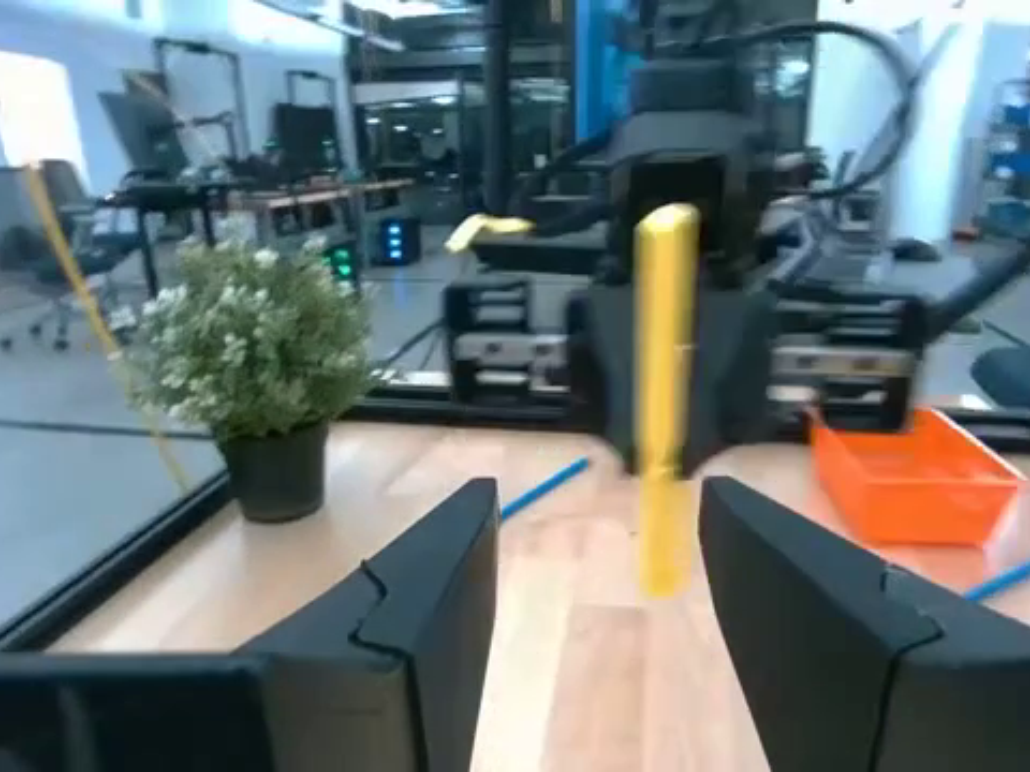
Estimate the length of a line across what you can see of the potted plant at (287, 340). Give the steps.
True size ≈ 13.4 cm
Endpoints: (201, 423), (342, 288)
Apparent size = √((342 − 201)² + (423 − 288)²) = 195 px
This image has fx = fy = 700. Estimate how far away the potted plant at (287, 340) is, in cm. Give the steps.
Depth = focal length × true size / apparent size = 700 × 13.4 / 195 = 48.1 cm
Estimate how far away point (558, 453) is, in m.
0.665
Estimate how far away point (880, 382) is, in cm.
27.6
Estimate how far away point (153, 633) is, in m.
0.418
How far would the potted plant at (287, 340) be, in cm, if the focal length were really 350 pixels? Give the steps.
Depth = focal length × true size / apparent size = 350 × 13.4 / 195 = 24.1 cm
